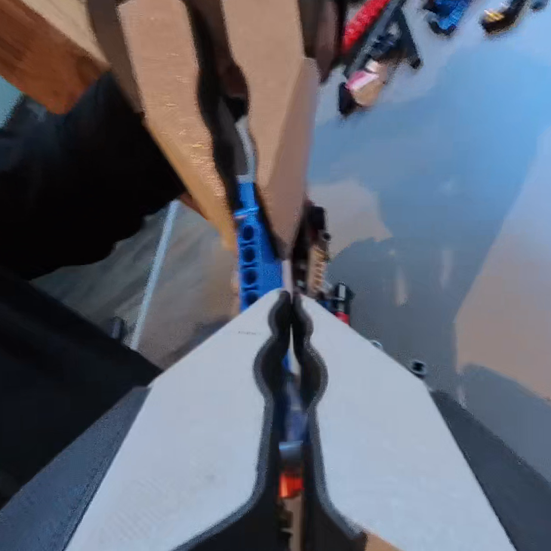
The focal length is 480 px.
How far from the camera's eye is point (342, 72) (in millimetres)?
483

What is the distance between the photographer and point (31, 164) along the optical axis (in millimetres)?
431

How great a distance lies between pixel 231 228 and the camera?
0.171 meters

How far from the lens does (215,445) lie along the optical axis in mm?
79

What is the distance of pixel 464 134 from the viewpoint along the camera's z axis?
308 mm

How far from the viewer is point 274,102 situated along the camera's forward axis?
0.166m

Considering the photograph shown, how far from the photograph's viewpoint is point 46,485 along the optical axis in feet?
0.238

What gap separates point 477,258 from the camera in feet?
0.818

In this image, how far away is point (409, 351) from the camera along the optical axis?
24.9cm
